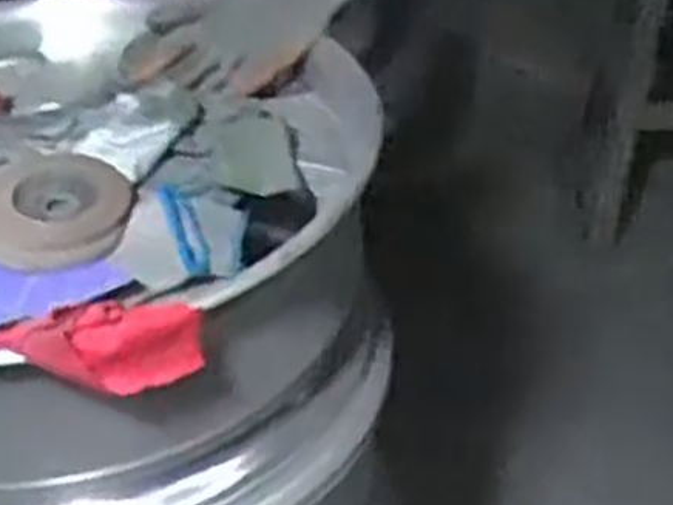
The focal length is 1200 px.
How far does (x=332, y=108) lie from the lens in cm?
95.2

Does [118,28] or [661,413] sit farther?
[661,413]

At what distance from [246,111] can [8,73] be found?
9.52 inches

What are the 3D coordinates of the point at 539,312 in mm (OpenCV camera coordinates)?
(328, 97, 1923)

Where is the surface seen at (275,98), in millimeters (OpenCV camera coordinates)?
(-48, -121, 940)

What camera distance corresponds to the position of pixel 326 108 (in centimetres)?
95.2

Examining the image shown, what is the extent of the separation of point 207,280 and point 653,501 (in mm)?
1422

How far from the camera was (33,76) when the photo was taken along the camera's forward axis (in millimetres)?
1017

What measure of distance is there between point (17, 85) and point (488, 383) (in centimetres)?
110.9

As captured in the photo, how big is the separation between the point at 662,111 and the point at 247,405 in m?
1.22

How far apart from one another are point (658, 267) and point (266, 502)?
1.20 metres

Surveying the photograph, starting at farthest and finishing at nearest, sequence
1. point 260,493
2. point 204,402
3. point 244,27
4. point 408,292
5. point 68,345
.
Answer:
point 408,292 > point 244,27 > point 260,493 > point 204,402 > point 68,345

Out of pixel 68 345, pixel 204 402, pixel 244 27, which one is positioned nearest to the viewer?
pixel 68 345

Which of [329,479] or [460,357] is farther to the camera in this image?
[460,357]

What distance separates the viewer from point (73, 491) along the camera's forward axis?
2.678 feet

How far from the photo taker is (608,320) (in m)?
1.93

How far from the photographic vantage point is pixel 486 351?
6.321ft

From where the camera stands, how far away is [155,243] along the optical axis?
0.78 m

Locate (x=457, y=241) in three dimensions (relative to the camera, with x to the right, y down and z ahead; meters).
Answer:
(0.190, -0.017, 1.876)

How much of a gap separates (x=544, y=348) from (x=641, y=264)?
205mm

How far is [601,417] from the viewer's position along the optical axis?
1.95 metres

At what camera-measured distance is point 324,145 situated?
0.89 metres

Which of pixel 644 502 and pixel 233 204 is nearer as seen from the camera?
pixel 233 204
